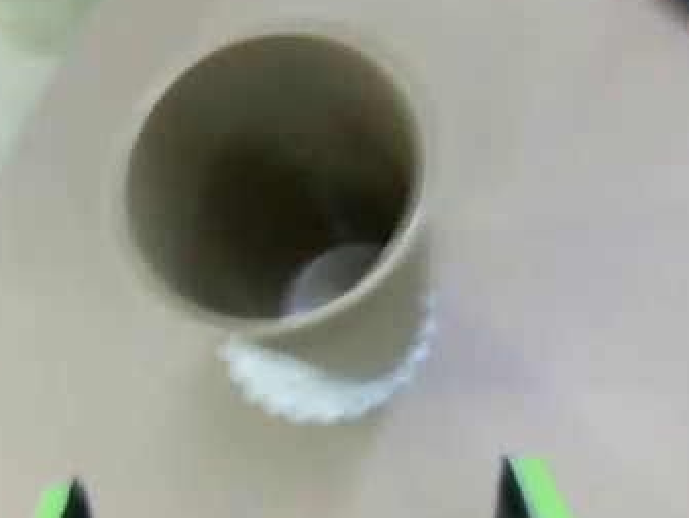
- How far is pixel (449, 211) from where the picture was taken? Use a full sentence.
- The distance between the lens and pixel (449, 211) is 31.7 cm.
- Along the viewing direction, how far away is pixel (649, 361)? Use a full sentence.
- In this image, the depth of pixel (649, 361) is roughly 29.6 cm.
- How far does the camera sit from pixel (292, 445)? Use a full sentence.
- The depth of pixel (292, 445) is 30.6 cm.
- Please tell me the depth of pixel (508, 415) as seen from the camera. Use a full sentence.
- Pixel (508, 415) lies at roughly 30.2 cm from the camera.
- How much distance lies between pixel (508, 415) and pixel (278, 468), point to point? Use a full sentence.
- Pixel (508, 415) and pixel (278, 468) sit about 9.9 cm from each other.
- I want to know how far pixel (441, 480) is from the camera. Use a full sentence.
- The range from the camera to pixel (441, 480) is 30.1 cm.
- Tell me how far into the scene pixel (667, 388) sits, measured from the camera. Use a full sentence.
- In this image, the depth of pixel (667, 388) is roughly 29.2 cm.
